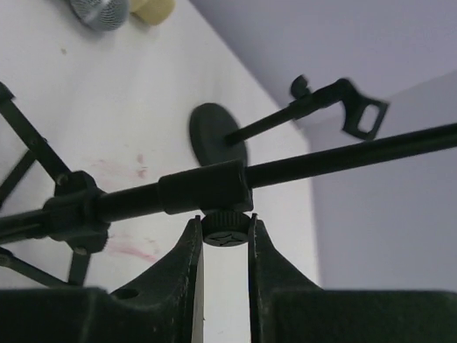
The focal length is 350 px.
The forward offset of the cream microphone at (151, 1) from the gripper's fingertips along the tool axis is 31.4 cm.
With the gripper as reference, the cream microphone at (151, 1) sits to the left.
